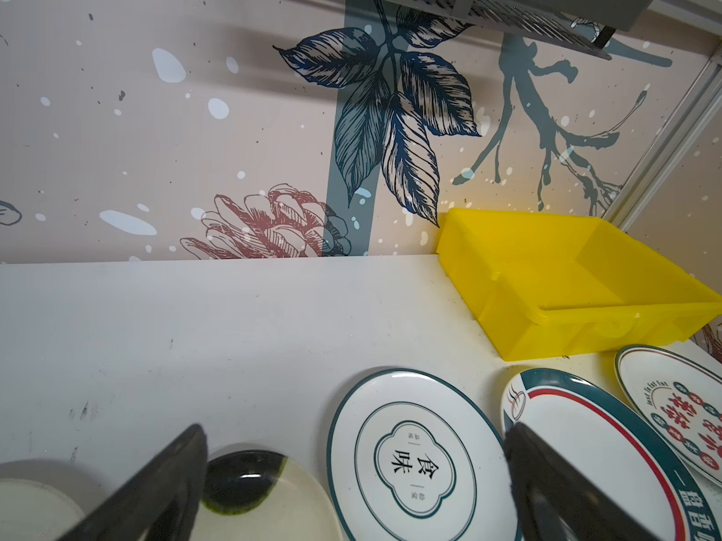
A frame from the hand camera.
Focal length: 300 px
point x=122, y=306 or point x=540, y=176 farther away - Point x=540, y=176.
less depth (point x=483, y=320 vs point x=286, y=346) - Point x=286, y=346.
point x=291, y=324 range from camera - 398 mm.
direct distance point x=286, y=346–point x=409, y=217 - 312 mm.
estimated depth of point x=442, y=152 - 505 mm.
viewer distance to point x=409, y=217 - 557 mm.
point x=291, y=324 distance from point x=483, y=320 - 278 mm.
